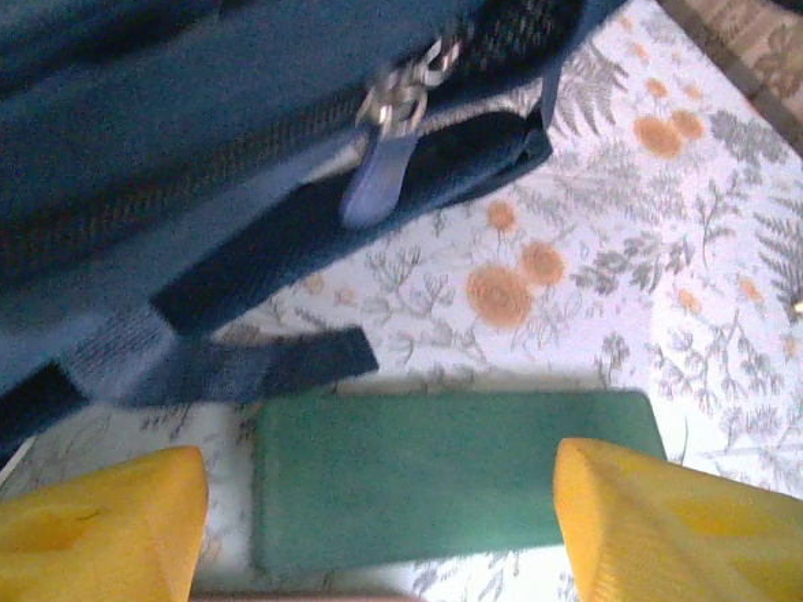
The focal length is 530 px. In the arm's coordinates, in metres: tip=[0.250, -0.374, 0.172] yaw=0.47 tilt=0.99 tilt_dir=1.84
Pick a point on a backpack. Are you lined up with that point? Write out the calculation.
Backpack: at (139, 124)
Where the gripper would land if lowered vertically: (283, 524)
Offset right in the image ≈ -0.043 m
Offset up in the image ≈ 0.034 m
Image right, in the arm's axes = (cos(yaw), sin(yaw)) = (cos(0.47), sin(0.47)) = (0.892, 0.453)
Image up, in the arm's axes = (-sin(yaw), cos(yaw)) = (-0.453, 0.892)
Move = offset right × image right + offset up × image up = -0.043 × (0.892, 0.453) + 0.034 × (-0.453, 0.892) = (-0.054, 0.011) m
Goal = tip + move = (0.250, -0.374) + (-0.054, 0.011) = (0.196, -0.363) m
Length of the move = √((-0.054)² + 0.011²) = 0.055 m
Lined up (within 0.02 m)? 0.055 ≥ 0.02, so no
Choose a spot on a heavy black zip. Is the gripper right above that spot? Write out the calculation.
Heavy black zip: at (527, 15)
Where the gripper would land if lowered vertically: (283, 524)
Offset right in the image ≈ 0.013 m
Offset up in the image ≈ 0.066 m
Image right, in the arm's axes = (cos(yaw), sin(yaw)) = (cos(0.47), sin(0.47)) = (0.892, 0.453)
Image up, in the arm's axes = (-sin(yaw), cos(yaw)) = (-0.453, 0.892)
Move = offset right × image right + offset up × image up = 0.013 × (0.892, 0.453) + 0.066 × (-0.453, 0.892) = (-0.018, 0.065) m
Goal = tip + move = (0.250, -0.374) + (-0.018, 0.065) = (0.232, -0.309) m
Length of the move = √((-0.018)² + 0.065²) = 0.067 m
Lined up (within 0.02 m)? 0.067 ≥ 0.02, so no
